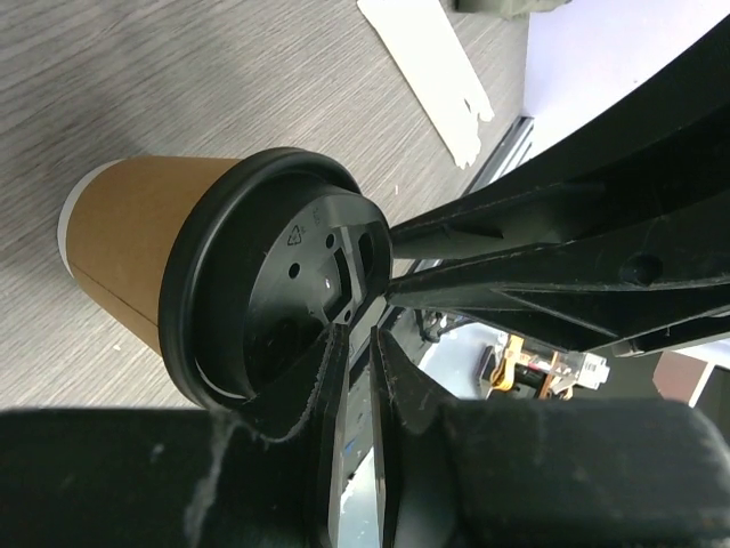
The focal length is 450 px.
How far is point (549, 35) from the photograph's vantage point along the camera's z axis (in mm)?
607

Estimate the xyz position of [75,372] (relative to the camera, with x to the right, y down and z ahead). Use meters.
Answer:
(-0.121, 0.040, 0.184)

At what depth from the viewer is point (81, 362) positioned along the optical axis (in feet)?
0.609

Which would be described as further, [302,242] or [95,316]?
[95,316]

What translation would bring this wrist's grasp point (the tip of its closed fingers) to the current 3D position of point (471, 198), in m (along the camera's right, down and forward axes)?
(0.039, -0.045, 0.001)

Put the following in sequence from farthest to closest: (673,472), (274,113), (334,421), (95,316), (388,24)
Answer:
(388,24)
(274,113)
(95,316)
(334,421)
(673,472)

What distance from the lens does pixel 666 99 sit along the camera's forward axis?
0.118m

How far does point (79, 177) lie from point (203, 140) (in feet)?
0.192

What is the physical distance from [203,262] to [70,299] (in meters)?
0.100

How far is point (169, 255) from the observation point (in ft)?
0.362

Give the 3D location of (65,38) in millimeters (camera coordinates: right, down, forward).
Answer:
(-102, -81, 150)

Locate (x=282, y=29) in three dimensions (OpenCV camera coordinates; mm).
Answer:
(-43, -127, 229)

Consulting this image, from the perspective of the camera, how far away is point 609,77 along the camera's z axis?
60.6 cm

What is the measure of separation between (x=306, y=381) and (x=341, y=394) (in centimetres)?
2.2

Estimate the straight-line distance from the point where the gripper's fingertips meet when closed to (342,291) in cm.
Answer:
1.5

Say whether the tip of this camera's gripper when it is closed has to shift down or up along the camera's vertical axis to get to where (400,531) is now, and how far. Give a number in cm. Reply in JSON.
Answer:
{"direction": "down", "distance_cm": 1.9}

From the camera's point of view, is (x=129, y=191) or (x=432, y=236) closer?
(x=129, y=191)

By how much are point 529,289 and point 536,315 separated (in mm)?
41

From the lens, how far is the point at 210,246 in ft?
0.363

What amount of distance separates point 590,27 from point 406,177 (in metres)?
0.396

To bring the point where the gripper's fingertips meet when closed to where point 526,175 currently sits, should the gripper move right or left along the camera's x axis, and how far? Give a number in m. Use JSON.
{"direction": "right", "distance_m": 0.054}

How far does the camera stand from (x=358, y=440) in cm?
45.0

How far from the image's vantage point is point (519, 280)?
0.134 meters

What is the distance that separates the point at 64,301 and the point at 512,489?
0.628ft

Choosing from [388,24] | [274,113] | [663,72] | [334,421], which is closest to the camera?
[334,421]

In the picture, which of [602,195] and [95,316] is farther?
[95,316]

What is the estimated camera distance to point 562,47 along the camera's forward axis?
1.996 ft
